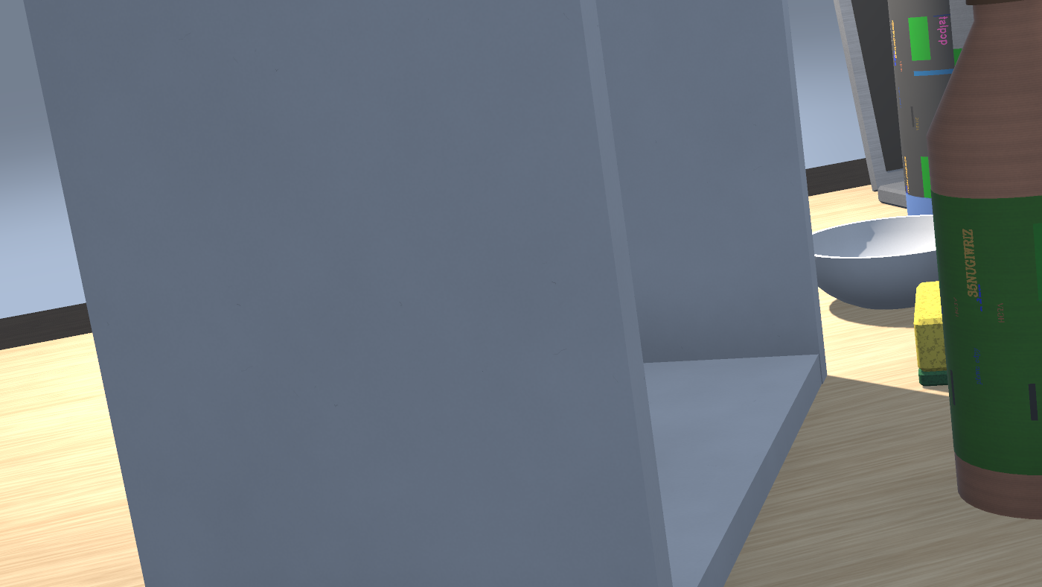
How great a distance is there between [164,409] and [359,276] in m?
0.077

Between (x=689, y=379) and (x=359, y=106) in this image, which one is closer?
(x=359, y=106)

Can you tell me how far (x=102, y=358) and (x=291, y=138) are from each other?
3.66 inches

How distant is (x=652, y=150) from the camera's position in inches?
26.35

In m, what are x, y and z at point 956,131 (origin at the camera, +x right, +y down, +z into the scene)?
(0.136, -0.050, 0.481)

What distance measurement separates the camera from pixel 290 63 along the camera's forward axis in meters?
0.405

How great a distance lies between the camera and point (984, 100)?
475 mm

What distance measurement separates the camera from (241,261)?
42.4 centimetres

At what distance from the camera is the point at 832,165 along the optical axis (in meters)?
5.375

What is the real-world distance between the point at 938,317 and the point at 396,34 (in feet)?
1.071

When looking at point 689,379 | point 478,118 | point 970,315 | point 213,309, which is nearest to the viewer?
point 478,118

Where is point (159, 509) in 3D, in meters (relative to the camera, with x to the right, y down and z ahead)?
(-0.106, 0.063, 0.454)

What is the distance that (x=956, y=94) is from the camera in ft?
1.593

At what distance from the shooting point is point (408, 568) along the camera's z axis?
43.1 centimetres

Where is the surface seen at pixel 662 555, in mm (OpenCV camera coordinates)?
(38, 70, 413)

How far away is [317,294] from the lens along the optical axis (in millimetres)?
419

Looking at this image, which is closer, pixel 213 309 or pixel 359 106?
pixel 359 106

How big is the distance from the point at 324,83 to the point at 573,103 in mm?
68

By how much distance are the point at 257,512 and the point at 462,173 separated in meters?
0.121

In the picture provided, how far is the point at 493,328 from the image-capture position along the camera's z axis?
0.404 m

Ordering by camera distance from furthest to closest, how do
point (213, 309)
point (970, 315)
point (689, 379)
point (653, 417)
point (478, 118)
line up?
point (689, 379) > point (653, 417) > point (970, 315) > point (213, 309) > point (478, 118)

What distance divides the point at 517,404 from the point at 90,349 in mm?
618

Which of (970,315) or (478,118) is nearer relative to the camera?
(478,118)
